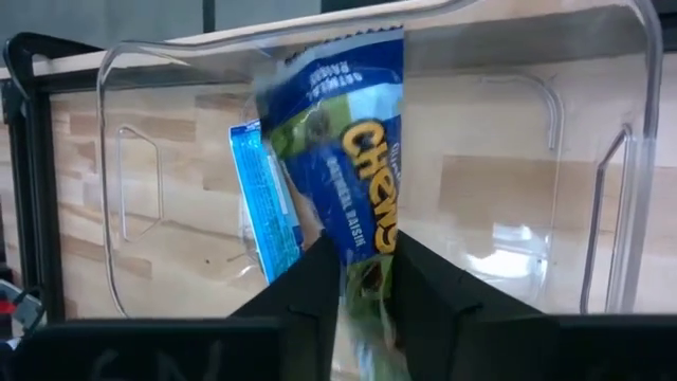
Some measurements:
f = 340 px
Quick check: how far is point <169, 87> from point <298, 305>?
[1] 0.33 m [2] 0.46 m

1

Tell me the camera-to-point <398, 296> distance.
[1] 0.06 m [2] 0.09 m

2

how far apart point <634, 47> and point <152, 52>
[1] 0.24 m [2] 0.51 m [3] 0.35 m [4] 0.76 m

3

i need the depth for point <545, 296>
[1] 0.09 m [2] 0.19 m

2

